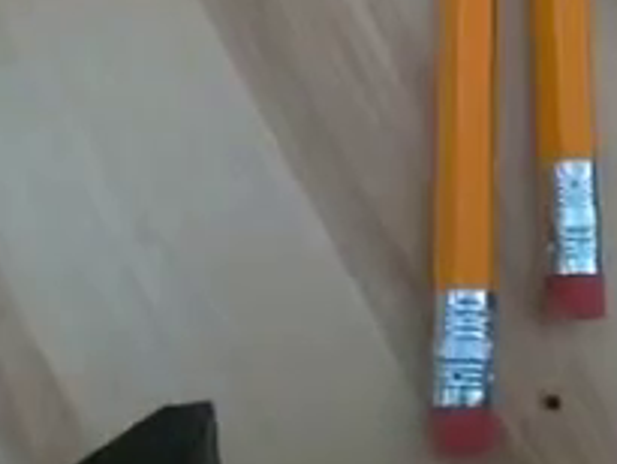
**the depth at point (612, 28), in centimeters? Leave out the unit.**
12

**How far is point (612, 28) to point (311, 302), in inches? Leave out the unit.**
2

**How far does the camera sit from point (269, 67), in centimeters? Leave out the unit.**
12

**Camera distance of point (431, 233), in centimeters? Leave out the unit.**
12

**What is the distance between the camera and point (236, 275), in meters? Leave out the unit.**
0.12

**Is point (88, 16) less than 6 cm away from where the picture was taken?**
no

